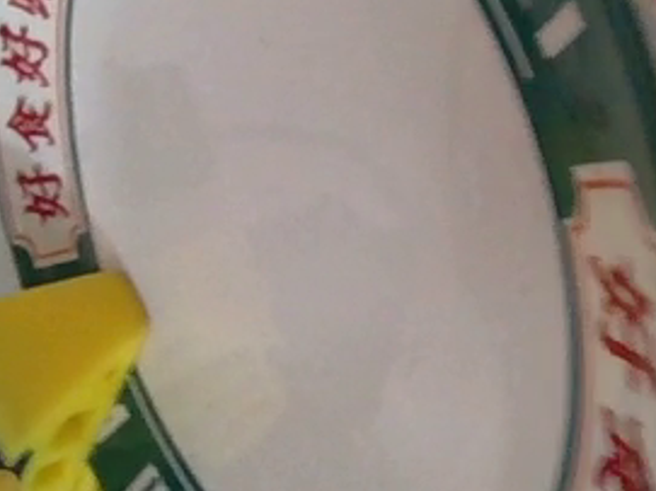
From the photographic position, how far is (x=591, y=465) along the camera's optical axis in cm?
10.0

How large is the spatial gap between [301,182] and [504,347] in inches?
1.87

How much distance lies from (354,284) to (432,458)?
27mm

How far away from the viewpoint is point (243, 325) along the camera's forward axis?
17.2cm

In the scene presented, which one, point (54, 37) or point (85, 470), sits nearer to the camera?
point (54, 37)

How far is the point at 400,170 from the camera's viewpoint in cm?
12.5

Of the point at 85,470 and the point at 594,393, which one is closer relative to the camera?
the point at 594,393

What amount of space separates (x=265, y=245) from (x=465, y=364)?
0.049 metres

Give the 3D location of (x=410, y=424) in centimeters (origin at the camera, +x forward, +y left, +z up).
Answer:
(13.9, -1.2, -2.5)

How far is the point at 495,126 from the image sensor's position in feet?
0.331

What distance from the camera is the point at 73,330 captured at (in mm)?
197

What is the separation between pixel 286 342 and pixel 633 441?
3.12 inches

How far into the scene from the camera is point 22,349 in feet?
0.638

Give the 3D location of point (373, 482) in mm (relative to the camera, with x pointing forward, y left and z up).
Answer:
(149, -7, -36)

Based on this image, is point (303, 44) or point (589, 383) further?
point (303, 44)

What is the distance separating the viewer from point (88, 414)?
203 millimetres

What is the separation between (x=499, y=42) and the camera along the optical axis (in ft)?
0.306

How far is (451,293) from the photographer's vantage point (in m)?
0.123

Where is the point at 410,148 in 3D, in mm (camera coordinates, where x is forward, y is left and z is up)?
(122, -11, 13)

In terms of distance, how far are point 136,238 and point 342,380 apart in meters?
0.064

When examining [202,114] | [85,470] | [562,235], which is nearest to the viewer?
[562,235]

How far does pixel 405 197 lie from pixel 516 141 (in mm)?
30

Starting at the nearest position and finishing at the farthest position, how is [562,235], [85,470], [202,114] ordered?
1. [562,235]
2. [202,114]
3. [85,470]
